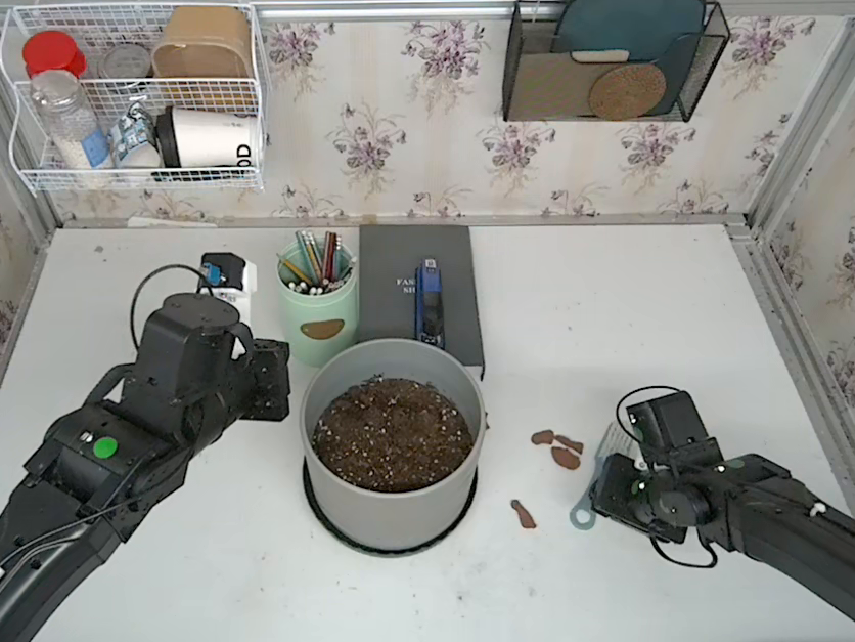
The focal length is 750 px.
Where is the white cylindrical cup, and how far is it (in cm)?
(185, 139), 93.7 cm
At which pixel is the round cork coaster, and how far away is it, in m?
(621, 93), 0.992 m
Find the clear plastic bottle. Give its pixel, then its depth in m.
(66, 128), 0.922 m
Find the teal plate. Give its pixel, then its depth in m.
(657, 26), 0.950 m
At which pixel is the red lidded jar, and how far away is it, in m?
(48, 50), 0.932 m
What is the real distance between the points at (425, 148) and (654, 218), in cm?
42.0
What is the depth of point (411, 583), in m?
0.859
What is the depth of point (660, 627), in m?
0.851
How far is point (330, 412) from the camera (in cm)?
88.8
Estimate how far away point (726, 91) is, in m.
1.100
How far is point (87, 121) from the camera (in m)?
0.933
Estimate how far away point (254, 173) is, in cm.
95.7
